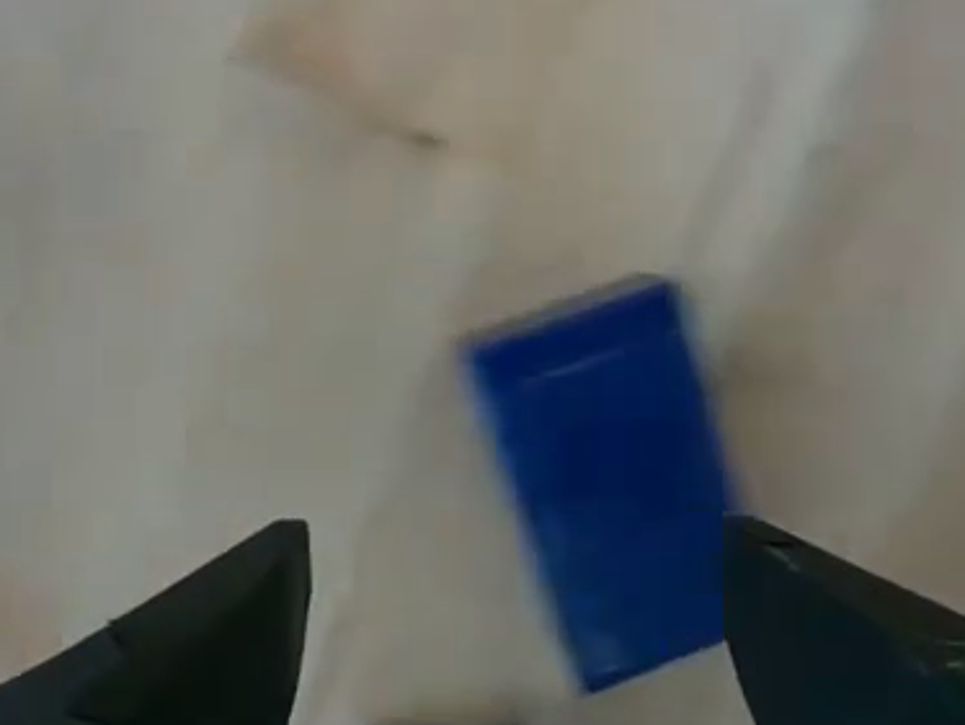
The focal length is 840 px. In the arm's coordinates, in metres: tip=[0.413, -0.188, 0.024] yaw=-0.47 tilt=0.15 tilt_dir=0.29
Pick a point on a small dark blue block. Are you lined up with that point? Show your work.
Small dark blue block: pixel (602, 478)
Going straight down, the gripper lands at: (479, 470)
Gap right in the image ~ 0.017 m
Gap up in the image ~ 0.002 m
Image right, in the arm's axes = (cos(yaw), sin(yaw)) = (cos(-0.47), sin(-0.47)) = (0.892, -0.453)
Image up, in the arm's axes = (-sin(yaw), cos(yaw)) = (0.453, 0.892)
Move = gap right * image right + gap up * image up = 0.017 * (0.892, -0.453) + 0.002 * (0.453, 0.892) = (0.016, -0.006) m
New position = tip + move = (0.413, -0.188) + (0.016, -0.006) = (0.429, -0.194) m
Length of the move = sqrt(0.016**2 + (-0.006)**2) = 0.017 m
Lined up (within 0.02 m)? 0.017 < 0.02, so yes
